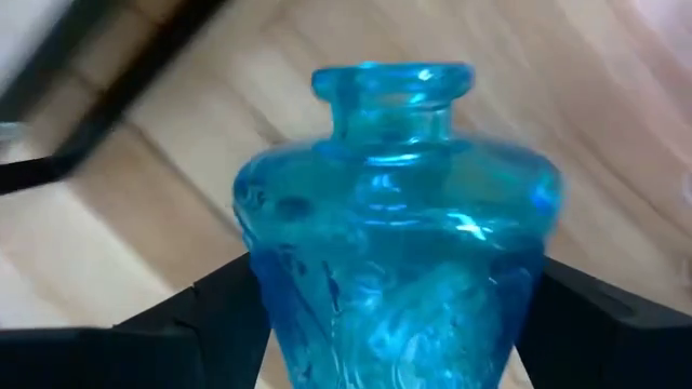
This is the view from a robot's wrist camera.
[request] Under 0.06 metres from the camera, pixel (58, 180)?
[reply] no
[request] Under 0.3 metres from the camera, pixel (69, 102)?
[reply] yes
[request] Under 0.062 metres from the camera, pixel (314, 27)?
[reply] no
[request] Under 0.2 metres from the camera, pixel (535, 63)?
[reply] yes
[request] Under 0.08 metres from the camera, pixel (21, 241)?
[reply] no
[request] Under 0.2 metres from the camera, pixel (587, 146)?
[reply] yes
